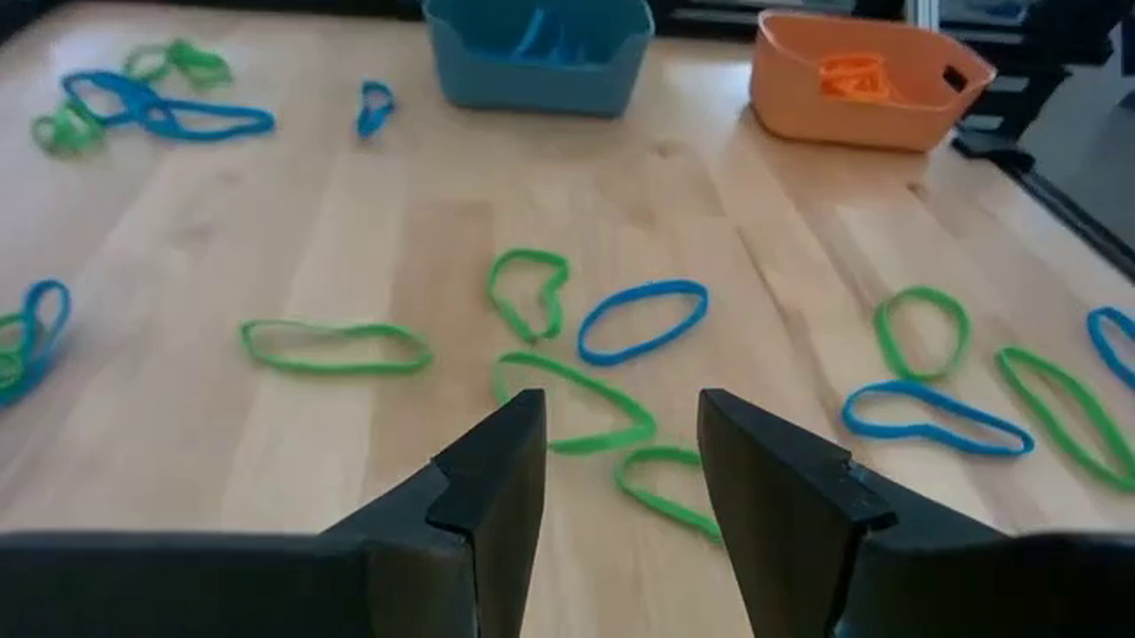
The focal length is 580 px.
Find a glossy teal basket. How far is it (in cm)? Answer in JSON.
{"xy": [545, 36], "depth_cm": 45.0}
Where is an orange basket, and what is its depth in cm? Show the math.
Pixel: (869, 82)
Edges: (753, 71), (977, 93)
Size in the image = sqrt((977 - 753)**2 + (93 - 71)**2) = 225 px
True size ~ 15.0 cm
Depth = focal length * true size / size in the image = 580 * 15.0 / 225 = 38.7 cm
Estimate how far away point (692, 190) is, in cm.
35.9
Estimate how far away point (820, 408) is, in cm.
24.6
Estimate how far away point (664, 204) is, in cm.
34.4
